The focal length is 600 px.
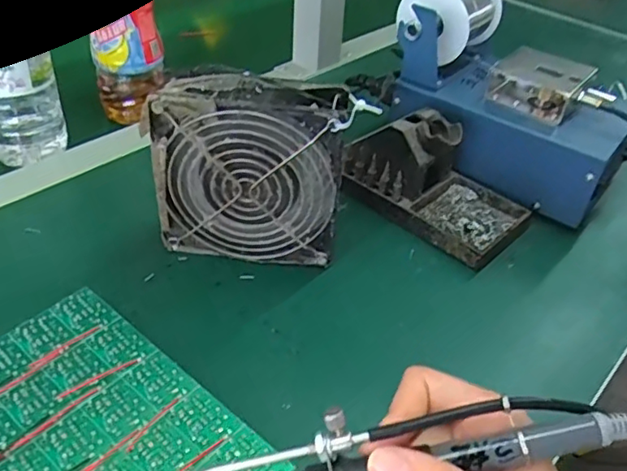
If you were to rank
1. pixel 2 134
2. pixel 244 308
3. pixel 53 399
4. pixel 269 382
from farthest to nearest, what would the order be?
pixel 2 134 > pixel 244 308 > pixel 269 382 > pixel 53 399

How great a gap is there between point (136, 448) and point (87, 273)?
5.94 inches

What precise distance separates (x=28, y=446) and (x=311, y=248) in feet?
0.68

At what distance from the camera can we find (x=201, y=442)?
0.30 m

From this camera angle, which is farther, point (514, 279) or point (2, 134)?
point (2, 134)

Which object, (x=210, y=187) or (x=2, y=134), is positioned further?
(x=2, y=134)

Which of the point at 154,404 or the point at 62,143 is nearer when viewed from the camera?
the point at 154,404

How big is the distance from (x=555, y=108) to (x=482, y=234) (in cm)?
12.4

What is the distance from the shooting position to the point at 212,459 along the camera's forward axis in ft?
0.96

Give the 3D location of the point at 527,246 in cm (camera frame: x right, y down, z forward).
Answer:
(16.1, 0.8, 44.9)

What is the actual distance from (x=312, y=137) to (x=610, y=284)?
25.0 cm

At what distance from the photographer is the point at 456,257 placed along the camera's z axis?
434 mm

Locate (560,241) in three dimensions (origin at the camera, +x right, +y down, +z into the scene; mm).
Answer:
(192, 5, 463)

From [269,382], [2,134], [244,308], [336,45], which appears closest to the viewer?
[269,382]

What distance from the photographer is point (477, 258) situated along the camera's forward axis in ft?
1.39

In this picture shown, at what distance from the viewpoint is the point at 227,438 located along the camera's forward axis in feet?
0.98

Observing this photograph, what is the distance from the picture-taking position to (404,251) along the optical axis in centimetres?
43.5

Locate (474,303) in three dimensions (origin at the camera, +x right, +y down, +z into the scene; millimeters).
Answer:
(110, 46, 406)

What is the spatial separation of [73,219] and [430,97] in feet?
0.97

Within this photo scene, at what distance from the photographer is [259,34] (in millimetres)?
1075

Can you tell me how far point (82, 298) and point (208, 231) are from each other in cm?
9.2

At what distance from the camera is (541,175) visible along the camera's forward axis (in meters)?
0.46

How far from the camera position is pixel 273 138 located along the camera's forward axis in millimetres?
354
